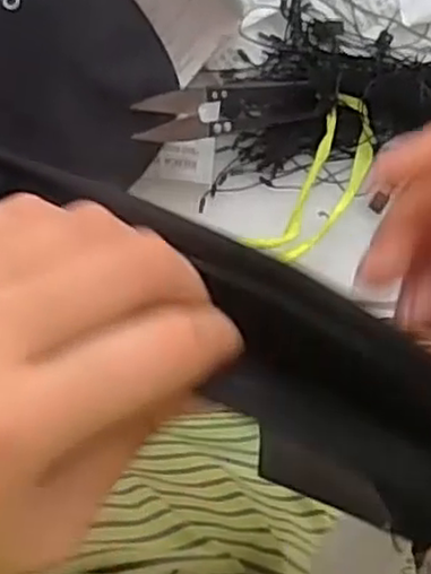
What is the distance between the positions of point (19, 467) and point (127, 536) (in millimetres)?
166

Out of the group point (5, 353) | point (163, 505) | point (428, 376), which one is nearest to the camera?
point (5, 353)

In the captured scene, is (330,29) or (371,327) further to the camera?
(330,29)

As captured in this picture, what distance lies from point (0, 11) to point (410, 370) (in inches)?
9.05

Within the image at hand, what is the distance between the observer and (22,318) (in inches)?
6.42

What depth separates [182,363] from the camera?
174 mm

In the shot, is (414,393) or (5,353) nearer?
(5,353)

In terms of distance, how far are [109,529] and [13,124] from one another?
0.169 metres

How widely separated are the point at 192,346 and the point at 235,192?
21.0cm

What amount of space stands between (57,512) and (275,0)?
10.65 inches

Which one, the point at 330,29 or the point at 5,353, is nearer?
the point at 5,353

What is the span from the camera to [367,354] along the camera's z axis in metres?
0.196

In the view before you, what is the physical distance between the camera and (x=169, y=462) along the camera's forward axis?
368 mm

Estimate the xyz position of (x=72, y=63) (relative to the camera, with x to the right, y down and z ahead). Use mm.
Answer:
(-59, -92, 320)

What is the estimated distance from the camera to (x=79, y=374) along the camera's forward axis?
16.4 centimetres

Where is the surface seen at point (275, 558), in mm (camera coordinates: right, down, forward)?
(25, 111, 334)

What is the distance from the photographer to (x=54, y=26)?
12.58 inches

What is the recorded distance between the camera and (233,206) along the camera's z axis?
376 mm

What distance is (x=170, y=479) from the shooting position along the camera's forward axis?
0.356 meters

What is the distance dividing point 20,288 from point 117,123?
16.7cm

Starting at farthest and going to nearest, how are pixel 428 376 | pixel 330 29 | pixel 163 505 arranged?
1. pixel 330 29
2. pixel 163 505
3. pixel 428 376

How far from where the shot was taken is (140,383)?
0.558 ft

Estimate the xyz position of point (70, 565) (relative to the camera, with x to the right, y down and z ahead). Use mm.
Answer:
(-52, 100, 294)
